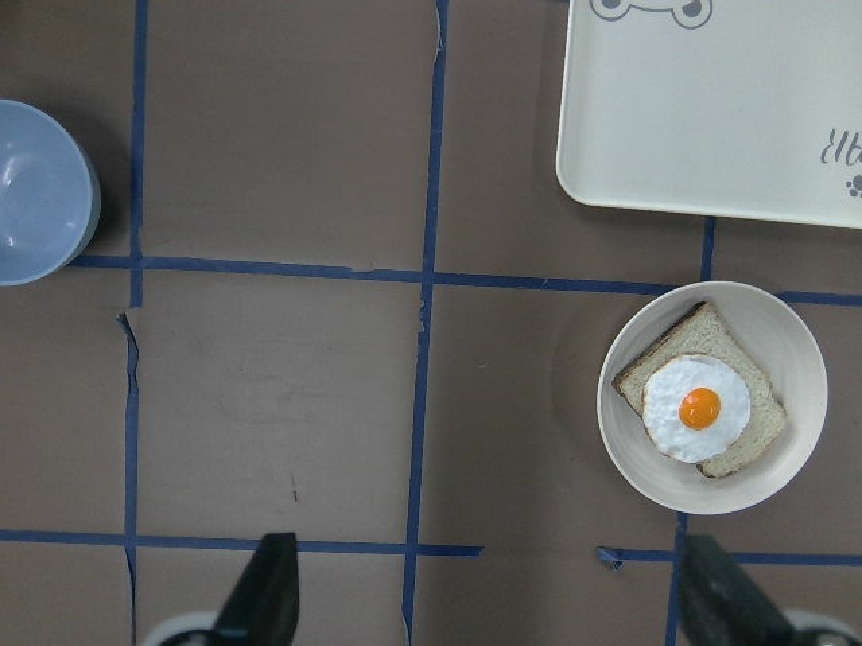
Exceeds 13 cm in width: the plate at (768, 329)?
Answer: yep
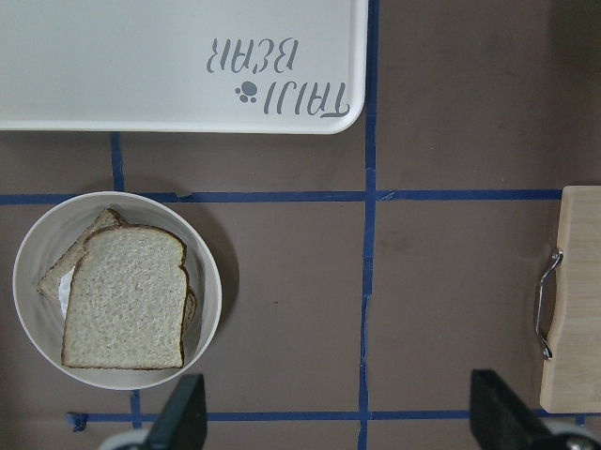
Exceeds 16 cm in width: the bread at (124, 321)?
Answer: nope
